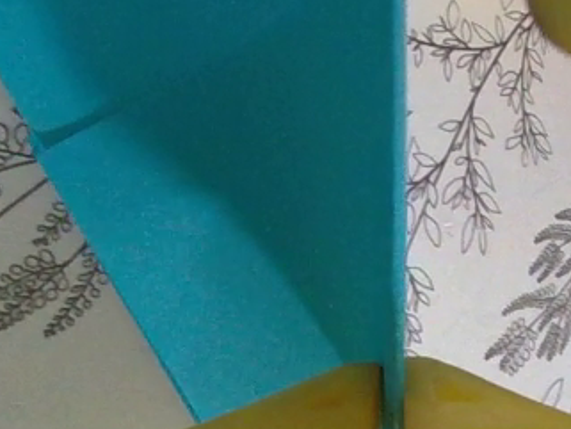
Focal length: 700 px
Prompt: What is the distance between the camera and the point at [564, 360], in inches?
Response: It's 6.3 in away.

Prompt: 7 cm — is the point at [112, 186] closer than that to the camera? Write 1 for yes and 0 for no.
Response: 0

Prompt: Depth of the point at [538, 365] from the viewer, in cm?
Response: It's about 15.5 cm away.

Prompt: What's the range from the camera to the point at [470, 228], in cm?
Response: About 14.5 cm.

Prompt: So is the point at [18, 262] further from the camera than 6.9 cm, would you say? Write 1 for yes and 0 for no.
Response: 1

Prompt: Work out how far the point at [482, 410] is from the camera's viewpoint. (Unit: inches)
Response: Looks like 3.0 in.

